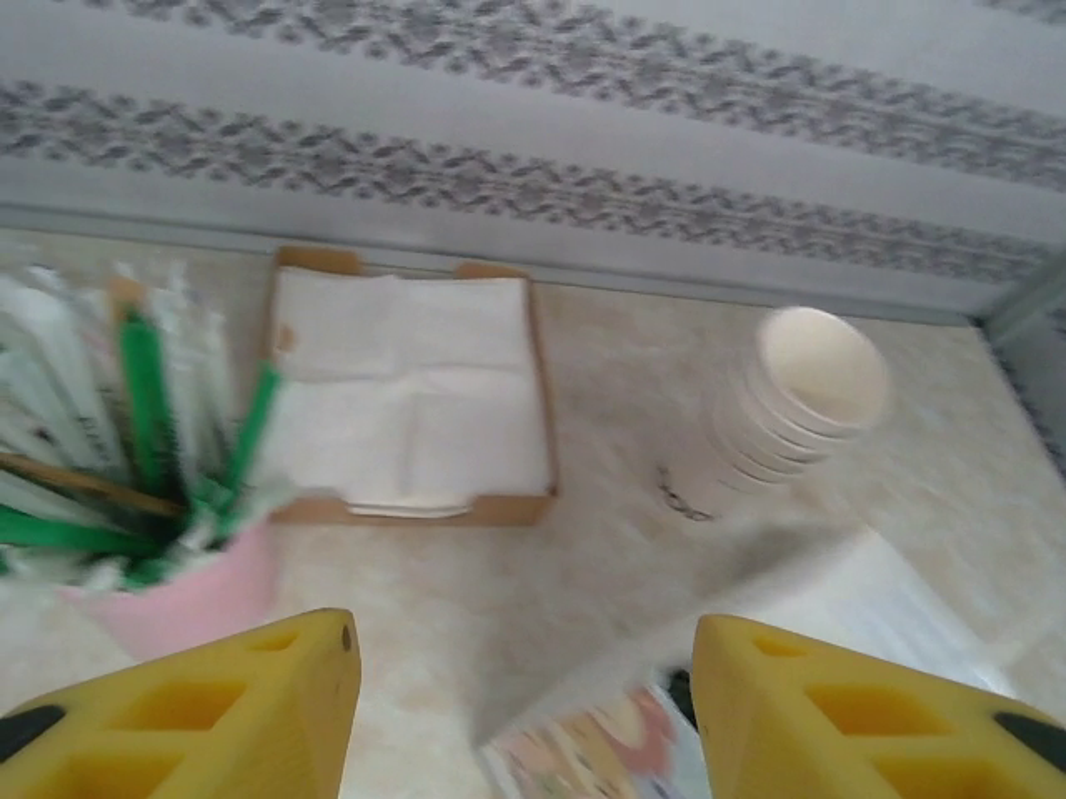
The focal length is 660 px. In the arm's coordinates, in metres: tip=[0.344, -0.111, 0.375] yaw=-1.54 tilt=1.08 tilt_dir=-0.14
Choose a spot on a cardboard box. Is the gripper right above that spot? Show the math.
Cardboard box: pixel (493, 508)
Going straight down, the gripper lands at: (346, 794)
Gap right in the picture ≈ 0.073 m
Gap up in the picture ≈ 0.176 m
Picture right, in the arm's axes = (cos(yaw), sin(yaw)) = (cos(-1.54), sin(-1.54)) = (0.031, -1.000)
Picture up, in the arm's axes = (-sin(yaw), cos(yaw)) = (1.000, 0.031)
Move = gap right × picture right + gap up × picture up = 0.073 × (0.031, -1.000) + 0.176 × (1.000, 0.031) = (0.178, -0.068) m
Goal = tip + move = (0.344, -0.111) + (0.178, -0.068) = (0.522, -0.179) m
Distance to move = √(0.178² + (-0.068)²) = 0.191 m
Lined up (within 0.02 m)? 0.191 ≥ 0.02, so no
